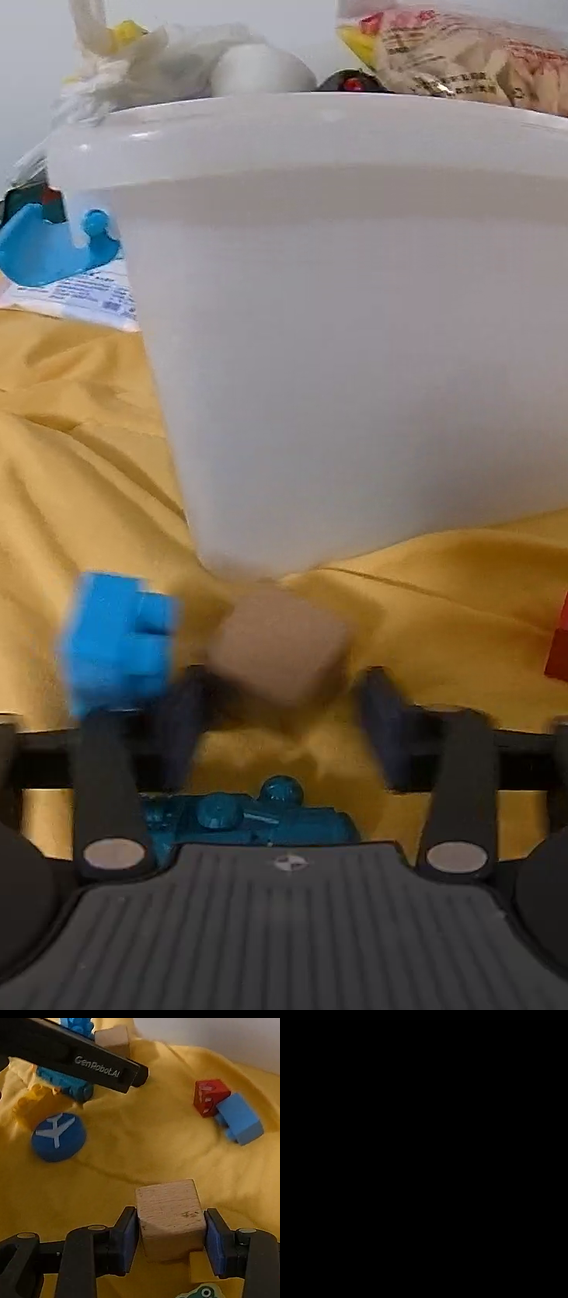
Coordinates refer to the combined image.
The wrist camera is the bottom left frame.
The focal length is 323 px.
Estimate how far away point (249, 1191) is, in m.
0.181
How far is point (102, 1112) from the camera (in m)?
0.227
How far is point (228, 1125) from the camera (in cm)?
21.2
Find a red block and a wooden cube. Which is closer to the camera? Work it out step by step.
Red block: at (209, 1096), depth ≈ 21.3 cm
Wooden cube: at (170, 1217), depth ≈ 12.9 cm
Depths: 12.9 < 21.3
Answer: wooden cube
